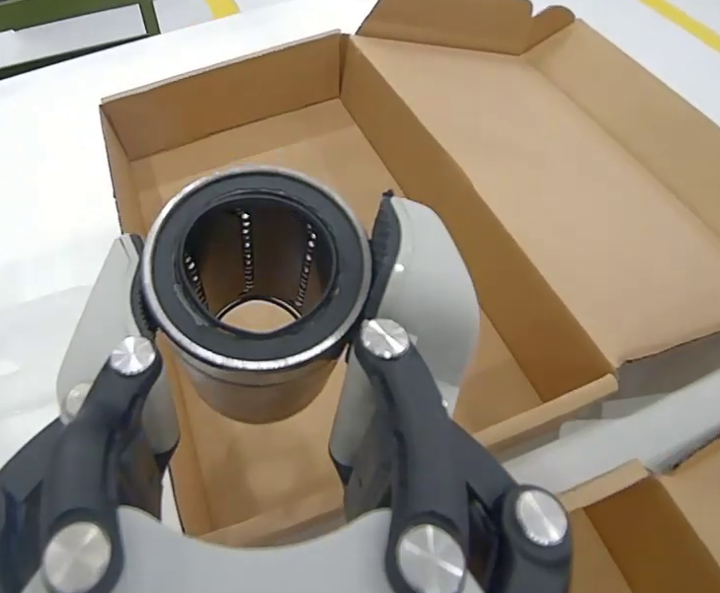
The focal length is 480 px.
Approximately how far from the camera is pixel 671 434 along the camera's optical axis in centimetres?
30.2

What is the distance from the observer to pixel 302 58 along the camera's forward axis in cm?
36.6

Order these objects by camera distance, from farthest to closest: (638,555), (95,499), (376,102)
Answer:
(376,102) > (638,555) > (95,499)

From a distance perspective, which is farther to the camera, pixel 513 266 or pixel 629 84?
pixel 629 84

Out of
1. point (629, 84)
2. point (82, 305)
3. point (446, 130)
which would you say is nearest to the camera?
point (82, 305)

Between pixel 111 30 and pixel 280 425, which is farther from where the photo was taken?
pixel 111 30

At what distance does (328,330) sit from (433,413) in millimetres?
30

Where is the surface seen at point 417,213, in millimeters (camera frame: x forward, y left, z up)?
(114, -13, 20)

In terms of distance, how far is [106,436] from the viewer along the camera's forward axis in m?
0.071

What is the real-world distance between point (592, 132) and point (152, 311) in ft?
1.359

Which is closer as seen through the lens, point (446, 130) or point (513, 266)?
point (513, 266)

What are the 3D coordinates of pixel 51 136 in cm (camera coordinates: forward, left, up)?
(39.1, 29.3, 15.0)

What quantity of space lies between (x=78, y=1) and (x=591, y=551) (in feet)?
3.640

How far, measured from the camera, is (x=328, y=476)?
275 mm

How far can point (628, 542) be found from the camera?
0.817 feet

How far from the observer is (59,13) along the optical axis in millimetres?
788

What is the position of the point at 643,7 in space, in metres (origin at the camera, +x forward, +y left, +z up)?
(1.498, -0.910, 0.916)

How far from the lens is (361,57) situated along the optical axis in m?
0.353

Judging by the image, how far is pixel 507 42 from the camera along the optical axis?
439mm

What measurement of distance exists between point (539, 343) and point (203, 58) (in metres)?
0.412

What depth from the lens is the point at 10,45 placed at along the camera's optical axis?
137.9cm

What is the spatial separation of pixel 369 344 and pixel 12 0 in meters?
1.097

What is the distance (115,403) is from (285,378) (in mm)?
36
